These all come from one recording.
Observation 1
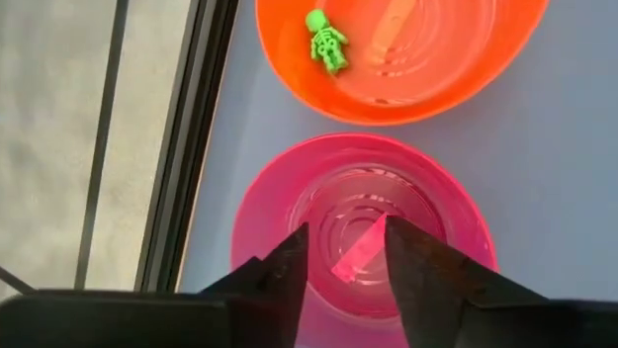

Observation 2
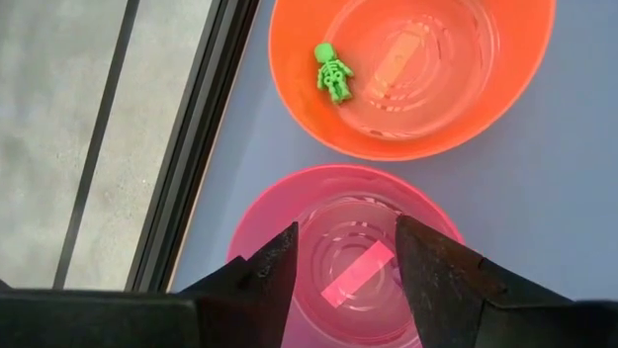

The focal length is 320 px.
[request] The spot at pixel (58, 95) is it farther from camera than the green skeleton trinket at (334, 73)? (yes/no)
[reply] Yes.
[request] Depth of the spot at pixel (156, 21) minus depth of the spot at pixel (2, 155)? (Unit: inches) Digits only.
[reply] -13.2
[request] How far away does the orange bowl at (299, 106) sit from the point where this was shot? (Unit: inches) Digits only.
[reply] 6.3
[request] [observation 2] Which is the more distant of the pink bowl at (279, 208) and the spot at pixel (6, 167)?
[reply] spot at pixel (6, 167)
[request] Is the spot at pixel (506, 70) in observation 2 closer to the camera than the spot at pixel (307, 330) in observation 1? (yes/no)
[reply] Yes.
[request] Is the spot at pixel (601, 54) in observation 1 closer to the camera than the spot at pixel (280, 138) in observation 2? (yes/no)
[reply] Yes.
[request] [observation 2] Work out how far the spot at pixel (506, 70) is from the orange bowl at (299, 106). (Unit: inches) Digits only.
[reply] 3.7
